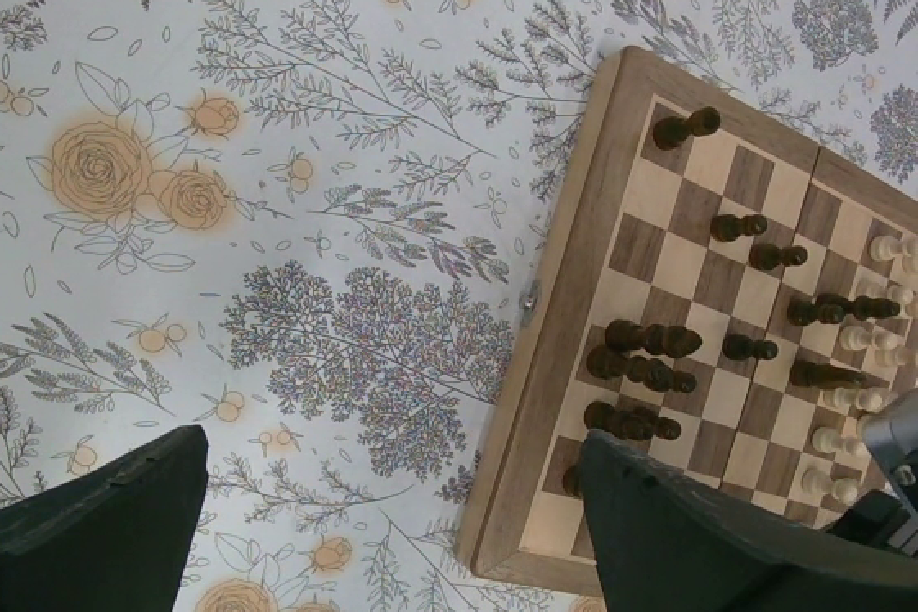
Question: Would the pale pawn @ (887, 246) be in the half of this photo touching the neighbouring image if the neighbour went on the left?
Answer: no

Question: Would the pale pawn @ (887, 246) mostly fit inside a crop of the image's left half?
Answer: no

